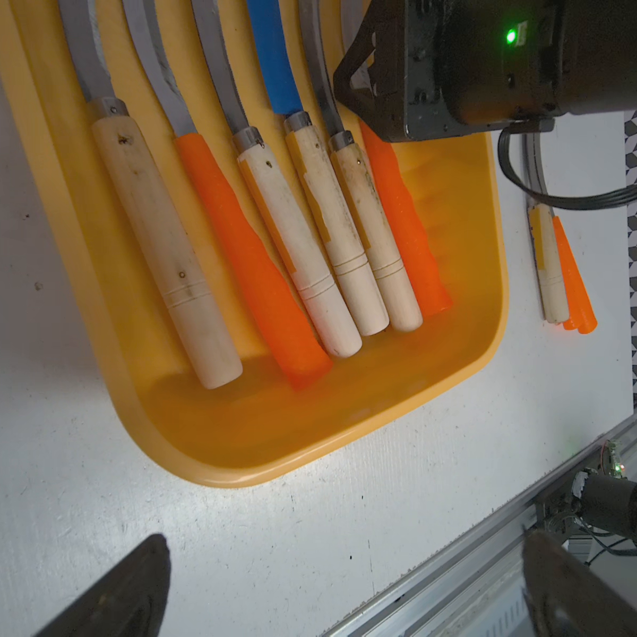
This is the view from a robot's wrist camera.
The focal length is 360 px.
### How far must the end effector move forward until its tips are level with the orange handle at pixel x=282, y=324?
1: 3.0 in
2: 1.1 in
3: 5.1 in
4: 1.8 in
3

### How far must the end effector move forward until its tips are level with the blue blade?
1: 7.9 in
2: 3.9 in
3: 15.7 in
1

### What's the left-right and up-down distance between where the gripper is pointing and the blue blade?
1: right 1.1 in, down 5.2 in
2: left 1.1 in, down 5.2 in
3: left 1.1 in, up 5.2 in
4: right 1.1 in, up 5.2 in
3

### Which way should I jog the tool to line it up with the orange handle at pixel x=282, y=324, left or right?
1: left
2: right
1

